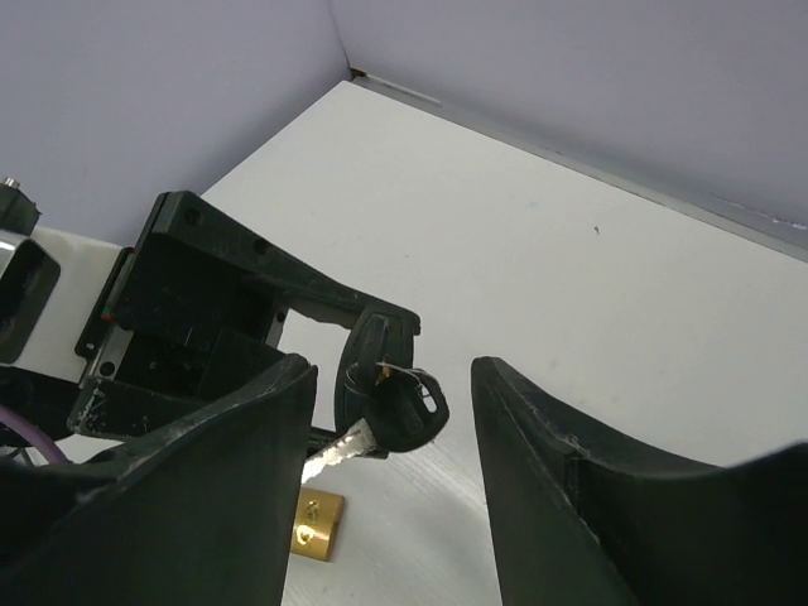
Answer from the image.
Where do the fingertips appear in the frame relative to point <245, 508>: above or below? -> The fingertips appear above point <245, 508> in the frame.
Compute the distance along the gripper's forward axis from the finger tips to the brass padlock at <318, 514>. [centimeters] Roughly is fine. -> I'd say 6 centimeters.
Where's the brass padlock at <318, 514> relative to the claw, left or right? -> Left, no doubt.
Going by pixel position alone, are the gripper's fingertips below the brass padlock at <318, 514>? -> No.
